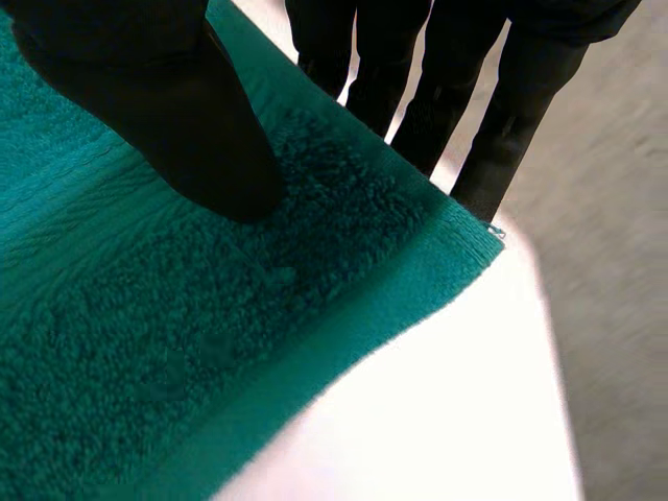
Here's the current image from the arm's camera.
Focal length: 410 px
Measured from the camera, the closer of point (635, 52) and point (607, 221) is point (635, 52).
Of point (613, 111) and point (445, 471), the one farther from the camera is point (613, 111).
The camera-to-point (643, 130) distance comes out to 569 millimeters.
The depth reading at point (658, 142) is 570 millimeters.
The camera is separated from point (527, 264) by 605 millimeters.
